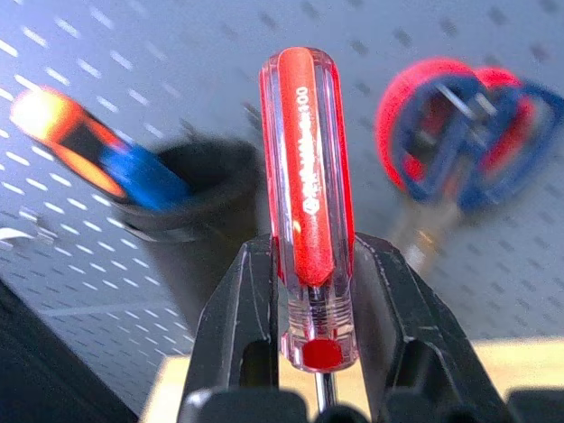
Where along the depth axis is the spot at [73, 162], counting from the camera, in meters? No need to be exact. 0.18 m
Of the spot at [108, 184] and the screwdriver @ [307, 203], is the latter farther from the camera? no
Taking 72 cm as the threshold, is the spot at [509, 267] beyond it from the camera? no
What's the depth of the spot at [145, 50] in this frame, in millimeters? 239 mm
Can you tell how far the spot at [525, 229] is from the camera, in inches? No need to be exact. 12 in
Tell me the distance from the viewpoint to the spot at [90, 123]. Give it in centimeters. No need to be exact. 17 cm
